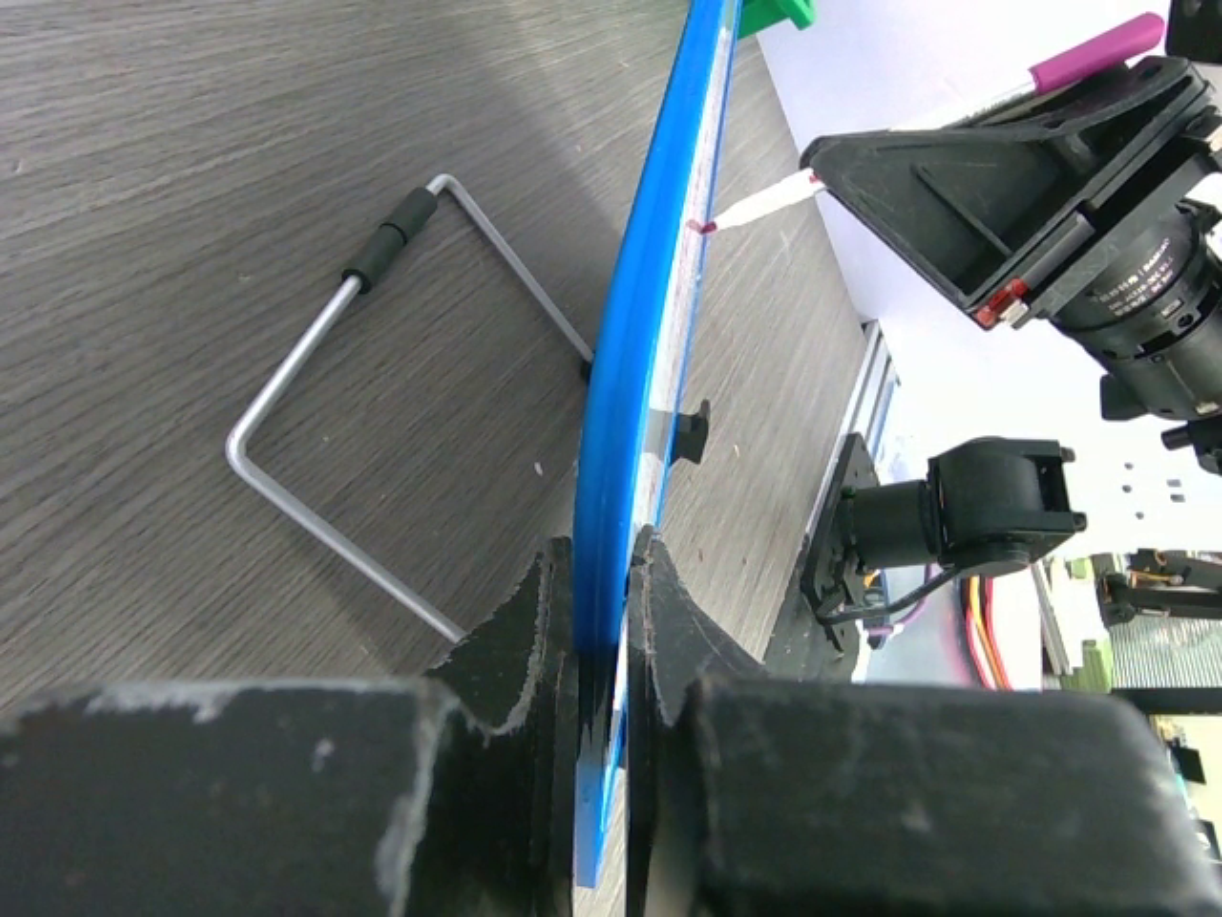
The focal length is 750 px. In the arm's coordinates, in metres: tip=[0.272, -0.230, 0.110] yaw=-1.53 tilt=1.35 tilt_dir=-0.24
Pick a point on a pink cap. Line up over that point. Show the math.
Pink cap: pixel (1131, 39)
Where the gripper would land: (314, 603)
Error right in the image ≈ 0.152 m
Error up in the image ≈ 0.191 m
Image right, in the arm's axes = (cos(yaw), sin(yaw)) = (cos(-1.53), sin(-1.53)) = (0.041, -0.999)
Image up, in the arm's axes = (-sin(yaw), cos(yaw)) = (0.999, 0.041)
Move = error right × image right + error up × image up = 0.152 × (0.041, -0.999) + 0.191 × (0.999, 0.041) = (0.197, -0.144) m
Target = tip + move = (0.272, -0.230) + (0.197, -0.144) = (0.469, -0.374) m
Distance to move = √(0.197² + (-0.144)²) = 0.244 m
Already lined up (within 0.02 m)? 0.244 ≥ 0.02, so no
